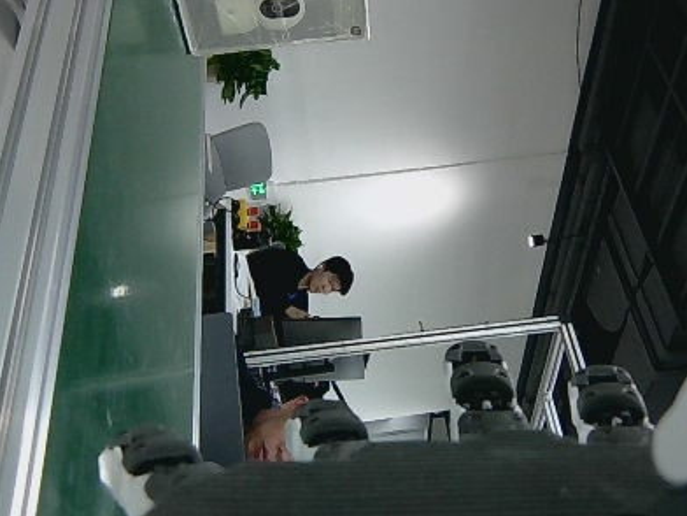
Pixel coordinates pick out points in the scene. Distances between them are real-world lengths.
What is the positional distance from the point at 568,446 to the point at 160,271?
469mm

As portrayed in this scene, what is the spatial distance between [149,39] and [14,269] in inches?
11.84

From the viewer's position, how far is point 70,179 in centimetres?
38.7

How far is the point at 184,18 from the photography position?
71.5cm

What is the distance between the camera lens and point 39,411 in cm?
31.6

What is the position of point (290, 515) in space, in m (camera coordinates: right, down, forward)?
(-0.005, 0.027, 0.087)

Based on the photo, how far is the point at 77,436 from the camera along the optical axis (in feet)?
1.170

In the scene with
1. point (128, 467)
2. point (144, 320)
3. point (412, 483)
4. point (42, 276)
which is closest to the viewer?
point (412, 483)

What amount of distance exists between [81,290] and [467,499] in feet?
1.058

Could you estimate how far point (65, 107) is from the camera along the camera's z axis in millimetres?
415

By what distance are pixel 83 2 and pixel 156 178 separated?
13.3 cm

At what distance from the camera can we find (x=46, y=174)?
0.385 m

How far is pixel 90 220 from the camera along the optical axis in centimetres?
40.5

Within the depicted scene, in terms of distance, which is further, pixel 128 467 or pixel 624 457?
pixel 128 467

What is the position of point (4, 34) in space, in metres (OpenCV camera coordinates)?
(-0.368, -0.244, 0.903)

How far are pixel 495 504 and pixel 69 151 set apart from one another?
0.350 m

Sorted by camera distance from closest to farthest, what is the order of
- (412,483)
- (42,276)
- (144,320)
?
1. (412,483)
2. (42,276)
3. (144,320)

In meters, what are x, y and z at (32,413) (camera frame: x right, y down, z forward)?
(-0.114, 0.057, 0.312)

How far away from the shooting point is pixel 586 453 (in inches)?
3.61

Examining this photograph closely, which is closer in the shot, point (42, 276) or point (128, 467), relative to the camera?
point (128, 467)

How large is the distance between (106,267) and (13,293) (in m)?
0.088

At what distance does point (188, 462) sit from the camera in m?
0.178

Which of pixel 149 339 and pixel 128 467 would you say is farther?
pixel 149 339
